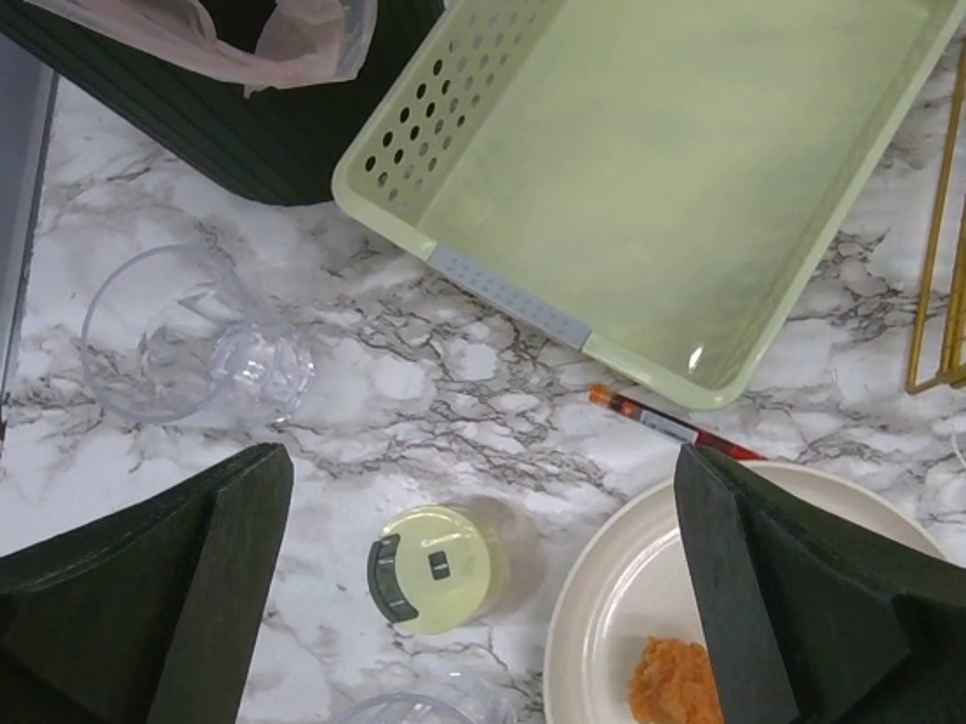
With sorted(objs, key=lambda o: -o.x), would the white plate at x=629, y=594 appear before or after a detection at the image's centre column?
Before.
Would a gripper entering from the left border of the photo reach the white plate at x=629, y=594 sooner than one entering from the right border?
No.
